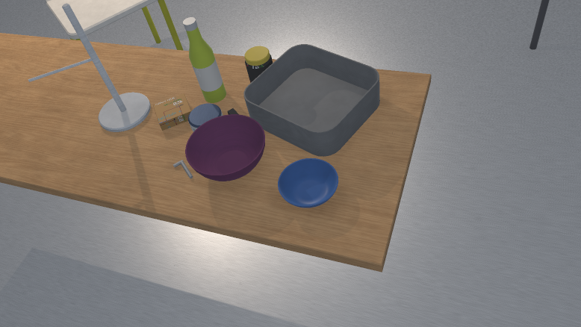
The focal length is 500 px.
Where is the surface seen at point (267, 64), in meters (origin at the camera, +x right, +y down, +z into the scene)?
(-0.057, -0.245, 1.250)

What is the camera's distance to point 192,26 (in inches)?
45.42

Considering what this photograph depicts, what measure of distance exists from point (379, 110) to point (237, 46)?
4.974 ft

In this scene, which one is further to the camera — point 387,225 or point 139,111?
point 139,111

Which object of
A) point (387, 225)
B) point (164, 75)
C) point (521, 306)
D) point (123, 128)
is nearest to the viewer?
point (387, 225)

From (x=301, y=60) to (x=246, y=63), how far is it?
151mm

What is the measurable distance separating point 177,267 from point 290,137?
849 mm

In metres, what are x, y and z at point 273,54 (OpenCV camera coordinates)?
(-0.083, -0.538, 2.479)

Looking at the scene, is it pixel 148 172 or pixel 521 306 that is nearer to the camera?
pixel 148 172

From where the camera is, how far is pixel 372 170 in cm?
109.2

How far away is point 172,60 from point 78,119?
0.315 meters

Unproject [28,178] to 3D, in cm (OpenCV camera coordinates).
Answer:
(-65.5, 3.6, 123.9)

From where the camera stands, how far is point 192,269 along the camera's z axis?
176.1 cm

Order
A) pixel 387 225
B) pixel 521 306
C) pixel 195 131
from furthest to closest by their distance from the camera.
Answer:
pixel 521 306
pixel 195 131
pixel 387 225

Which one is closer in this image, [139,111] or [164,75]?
[139,111]

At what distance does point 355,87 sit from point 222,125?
0.346 m

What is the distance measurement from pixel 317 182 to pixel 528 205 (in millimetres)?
990

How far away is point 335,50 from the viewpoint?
7.951 ft

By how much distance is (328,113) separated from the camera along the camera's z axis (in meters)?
1.219

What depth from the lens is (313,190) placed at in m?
1.076

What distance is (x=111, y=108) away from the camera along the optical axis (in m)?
1.341

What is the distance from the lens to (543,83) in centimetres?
208.1

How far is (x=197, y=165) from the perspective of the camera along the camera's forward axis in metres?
1.132
